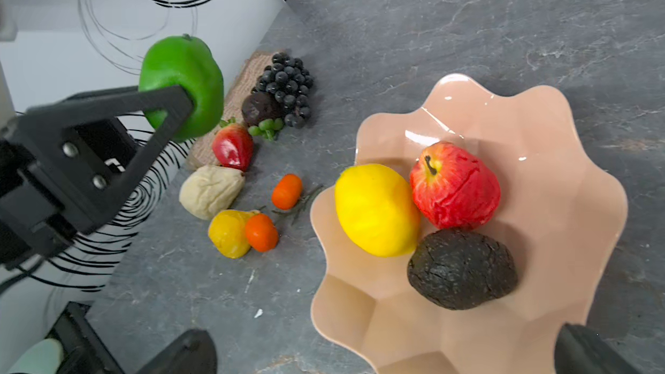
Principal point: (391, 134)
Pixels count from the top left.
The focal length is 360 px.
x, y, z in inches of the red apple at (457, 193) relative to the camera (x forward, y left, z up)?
(11.0, -2.3, -1.6)
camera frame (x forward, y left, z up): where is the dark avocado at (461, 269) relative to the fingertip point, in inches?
(6.3, -2.2, -1.4)
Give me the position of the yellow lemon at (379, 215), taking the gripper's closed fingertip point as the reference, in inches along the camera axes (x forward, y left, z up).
(8.0, 0.1, -0.4)
